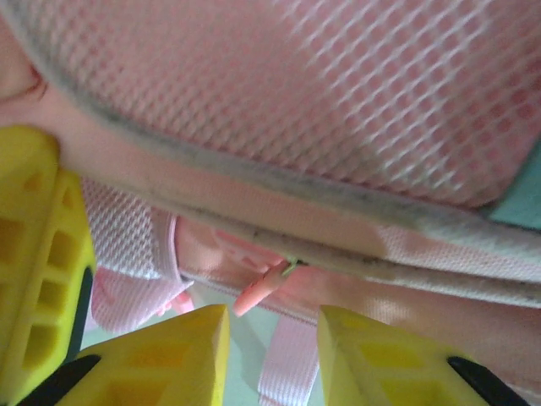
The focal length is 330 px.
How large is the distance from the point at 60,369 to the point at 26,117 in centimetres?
6.0

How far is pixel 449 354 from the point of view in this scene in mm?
65

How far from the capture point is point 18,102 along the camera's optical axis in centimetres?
8.2

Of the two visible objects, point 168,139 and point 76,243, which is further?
point 76,243

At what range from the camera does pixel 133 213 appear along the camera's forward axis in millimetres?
97

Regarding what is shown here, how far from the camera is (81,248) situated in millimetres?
93

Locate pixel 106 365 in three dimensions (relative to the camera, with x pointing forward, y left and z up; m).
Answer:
(0.061, 0.030, -0.030)

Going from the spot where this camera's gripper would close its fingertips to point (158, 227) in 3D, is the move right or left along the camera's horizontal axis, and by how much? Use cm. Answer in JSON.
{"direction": "left", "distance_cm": 3.4}

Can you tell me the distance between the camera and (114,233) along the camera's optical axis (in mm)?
98

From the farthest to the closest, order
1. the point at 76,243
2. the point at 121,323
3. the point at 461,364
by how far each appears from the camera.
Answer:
1. the point at 121,323
2. the point at 76,243
3. the point at 461,364

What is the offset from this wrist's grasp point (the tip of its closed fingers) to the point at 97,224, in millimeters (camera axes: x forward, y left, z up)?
(3, 52, 27)

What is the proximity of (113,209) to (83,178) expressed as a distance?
12 millimetres

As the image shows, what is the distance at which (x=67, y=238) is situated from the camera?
0.288 ft

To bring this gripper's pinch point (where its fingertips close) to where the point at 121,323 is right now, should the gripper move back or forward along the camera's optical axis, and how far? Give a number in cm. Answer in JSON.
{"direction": "forward", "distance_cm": 2.7}

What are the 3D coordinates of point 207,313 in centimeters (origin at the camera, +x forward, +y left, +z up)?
(8.4, 1.6, -2.8)

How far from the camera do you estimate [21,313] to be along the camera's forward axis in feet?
0.244

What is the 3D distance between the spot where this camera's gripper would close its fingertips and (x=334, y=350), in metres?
0.025

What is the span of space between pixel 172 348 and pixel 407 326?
0.064 meters

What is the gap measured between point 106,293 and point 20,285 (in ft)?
0.153

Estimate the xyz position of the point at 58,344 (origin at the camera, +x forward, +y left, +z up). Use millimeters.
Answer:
(85, 54, -37)

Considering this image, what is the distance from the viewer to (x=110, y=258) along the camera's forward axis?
3.99 inches

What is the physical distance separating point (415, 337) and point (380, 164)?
0.130 feet

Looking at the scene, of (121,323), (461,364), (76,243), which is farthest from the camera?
(121,323)

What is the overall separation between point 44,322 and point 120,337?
2.5cm

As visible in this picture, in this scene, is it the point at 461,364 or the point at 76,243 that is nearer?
the point at 461,364

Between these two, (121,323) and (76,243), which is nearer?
(76,243)

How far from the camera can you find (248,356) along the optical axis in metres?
0.182
